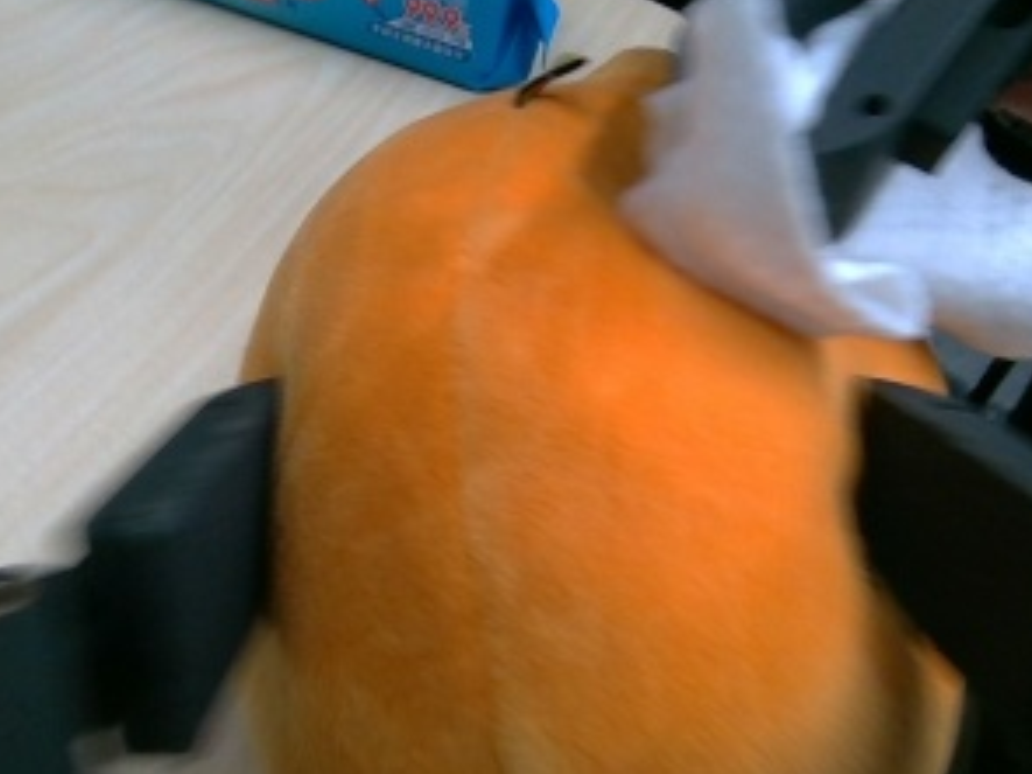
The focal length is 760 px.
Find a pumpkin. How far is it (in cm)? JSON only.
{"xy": [543, 457], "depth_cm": 7.9}
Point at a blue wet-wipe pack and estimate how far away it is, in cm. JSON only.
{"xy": [446, 12], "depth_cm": 27.6}
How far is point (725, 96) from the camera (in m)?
0.076
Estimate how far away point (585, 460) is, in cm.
7.9
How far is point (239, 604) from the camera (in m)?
0.073
